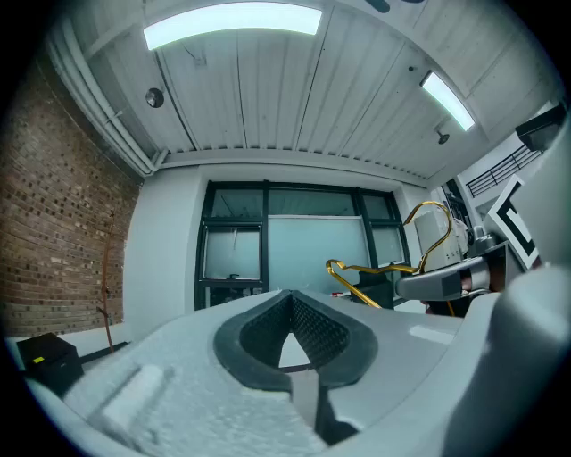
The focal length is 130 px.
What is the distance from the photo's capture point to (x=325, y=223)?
78.67 inches

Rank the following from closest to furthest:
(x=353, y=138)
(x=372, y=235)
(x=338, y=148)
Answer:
(x=353, y=138), (x=338, y=148), (x=372, y=235)

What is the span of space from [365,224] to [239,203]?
2.06 m

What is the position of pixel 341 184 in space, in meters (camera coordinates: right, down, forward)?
(0.947, -0.733, 2.190)

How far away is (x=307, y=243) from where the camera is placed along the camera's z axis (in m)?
1.87

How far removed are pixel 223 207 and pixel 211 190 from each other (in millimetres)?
340

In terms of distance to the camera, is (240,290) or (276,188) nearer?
(240,290)

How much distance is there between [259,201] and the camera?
2055 mm

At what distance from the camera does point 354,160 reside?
6.449 ft

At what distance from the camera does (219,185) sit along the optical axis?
1.96 m

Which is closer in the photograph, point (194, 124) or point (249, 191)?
point (194, 124)

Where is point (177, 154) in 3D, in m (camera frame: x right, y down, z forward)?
(-1.619, -1.070, 1.547)

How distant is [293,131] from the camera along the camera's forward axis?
1.51 m

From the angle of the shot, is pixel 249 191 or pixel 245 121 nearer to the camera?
pixel 245 121

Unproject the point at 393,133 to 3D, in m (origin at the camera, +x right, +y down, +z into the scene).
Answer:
(1.506, -1.310, 1.367)

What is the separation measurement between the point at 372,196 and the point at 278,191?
186.4 centimetres

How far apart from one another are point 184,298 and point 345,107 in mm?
2780

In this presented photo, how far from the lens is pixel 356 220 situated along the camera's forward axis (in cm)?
209.1

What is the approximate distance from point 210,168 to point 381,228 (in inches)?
115.65

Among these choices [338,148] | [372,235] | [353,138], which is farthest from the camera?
[372,235]

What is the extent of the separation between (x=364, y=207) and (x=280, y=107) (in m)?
1.96

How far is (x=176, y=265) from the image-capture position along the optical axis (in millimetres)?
1245

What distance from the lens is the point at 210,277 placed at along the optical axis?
1567 millimetres
